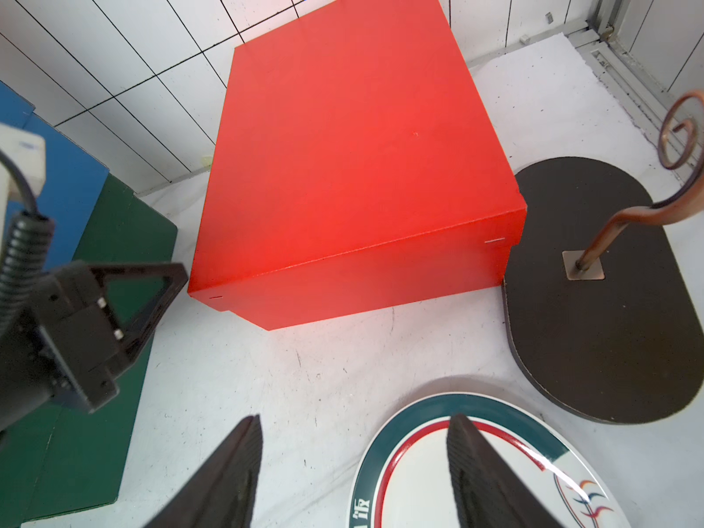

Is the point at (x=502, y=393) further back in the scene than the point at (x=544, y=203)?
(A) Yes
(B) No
B
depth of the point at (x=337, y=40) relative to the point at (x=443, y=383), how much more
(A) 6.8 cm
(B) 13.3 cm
A
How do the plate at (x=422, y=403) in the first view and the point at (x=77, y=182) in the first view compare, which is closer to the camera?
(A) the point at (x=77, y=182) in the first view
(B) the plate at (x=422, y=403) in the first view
B
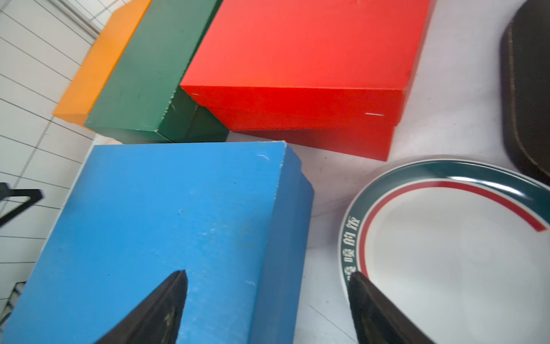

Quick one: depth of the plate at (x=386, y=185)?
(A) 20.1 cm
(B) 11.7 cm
A
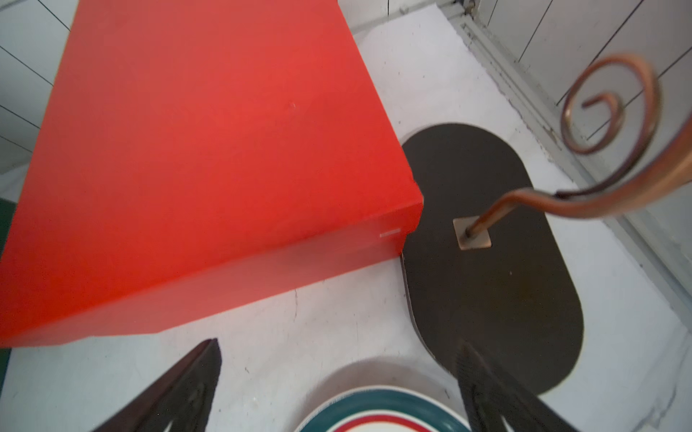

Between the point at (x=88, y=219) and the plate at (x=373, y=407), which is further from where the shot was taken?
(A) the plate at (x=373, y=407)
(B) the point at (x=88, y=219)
A
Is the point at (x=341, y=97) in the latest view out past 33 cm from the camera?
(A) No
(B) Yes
A
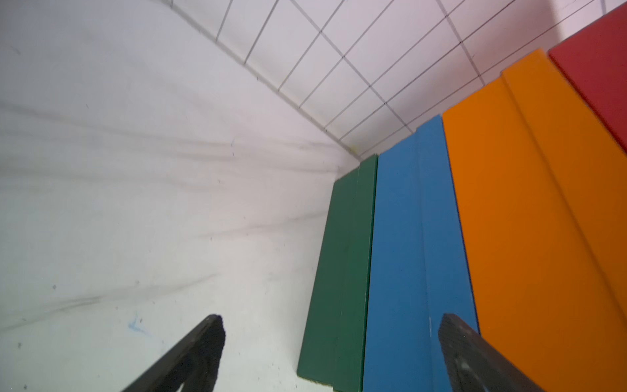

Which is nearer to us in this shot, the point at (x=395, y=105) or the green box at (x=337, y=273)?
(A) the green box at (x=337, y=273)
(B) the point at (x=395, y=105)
A
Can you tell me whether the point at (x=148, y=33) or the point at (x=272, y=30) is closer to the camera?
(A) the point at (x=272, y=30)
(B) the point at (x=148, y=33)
B
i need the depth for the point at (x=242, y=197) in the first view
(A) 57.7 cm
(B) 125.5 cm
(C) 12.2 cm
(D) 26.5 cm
D
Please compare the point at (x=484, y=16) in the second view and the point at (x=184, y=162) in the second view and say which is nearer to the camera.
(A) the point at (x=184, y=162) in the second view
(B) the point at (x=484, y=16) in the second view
A
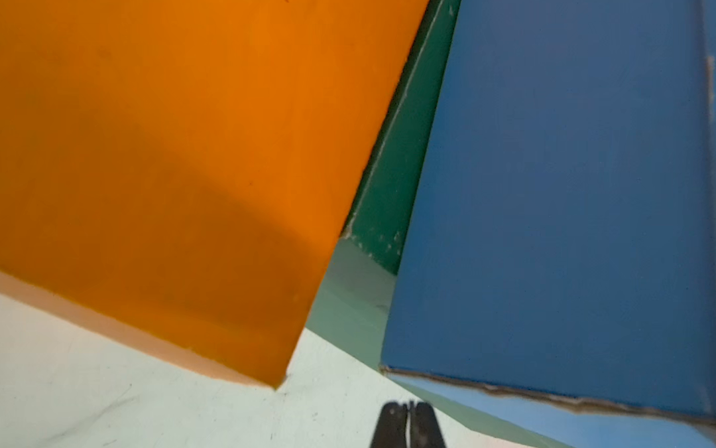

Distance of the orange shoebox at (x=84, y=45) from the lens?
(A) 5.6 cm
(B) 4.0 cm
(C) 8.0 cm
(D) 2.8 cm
C
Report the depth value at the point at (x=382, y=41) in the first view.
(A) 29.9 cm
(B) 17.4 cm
A
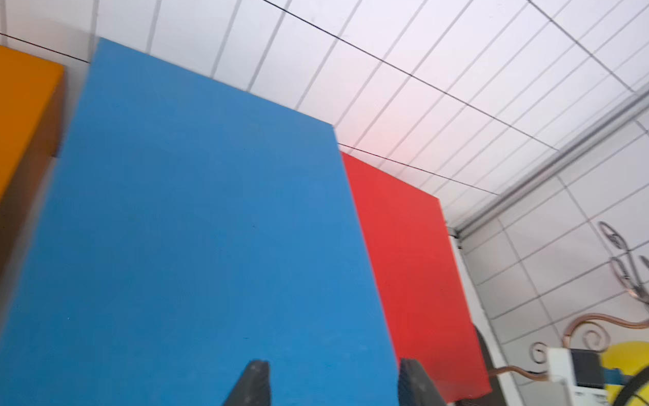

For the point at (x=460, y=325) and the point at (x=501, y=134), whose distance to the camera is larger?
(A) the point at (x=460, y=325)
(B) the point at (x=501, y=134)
B
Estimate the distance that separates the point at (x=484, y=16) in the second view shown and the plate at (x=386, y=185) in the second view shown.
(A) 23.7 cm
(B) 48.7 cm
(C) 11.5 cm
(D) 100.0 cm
A
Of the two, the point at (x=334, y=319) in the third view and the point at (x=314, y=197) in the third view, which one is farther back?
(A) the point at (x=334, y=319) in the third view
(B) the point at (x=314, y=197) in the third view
A
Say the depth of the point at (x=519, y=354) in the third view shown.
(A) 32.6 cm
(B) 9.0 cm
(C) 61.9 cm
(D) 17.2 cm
D
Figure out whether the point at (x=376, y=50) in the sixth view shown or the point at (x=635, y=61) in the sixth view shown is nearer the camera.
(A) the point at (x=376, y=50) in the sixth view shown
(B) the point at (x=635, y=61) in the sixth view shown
A
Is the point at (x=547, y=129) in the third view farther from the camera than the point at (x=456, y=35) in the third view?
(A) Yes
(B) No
B
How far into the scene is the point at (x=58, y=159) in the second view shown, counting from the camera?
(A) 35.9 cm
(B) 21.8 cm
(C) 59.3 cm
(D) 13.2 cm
C
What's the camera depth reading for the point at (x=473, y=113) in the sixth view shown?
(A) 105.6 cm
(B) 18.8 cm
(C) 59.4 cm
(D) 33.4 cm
C
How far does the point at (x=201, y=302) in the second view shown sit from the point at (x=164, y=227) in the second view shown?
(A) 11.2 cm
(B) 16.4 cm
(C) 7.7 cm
C
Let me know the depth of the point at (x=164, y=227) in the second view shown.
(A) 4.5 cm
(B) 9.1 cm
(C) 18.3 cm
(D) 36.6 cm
C
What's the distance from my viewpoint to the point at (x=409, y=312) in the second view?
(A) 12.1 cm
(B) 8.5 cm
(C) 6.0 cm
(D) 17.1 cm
D
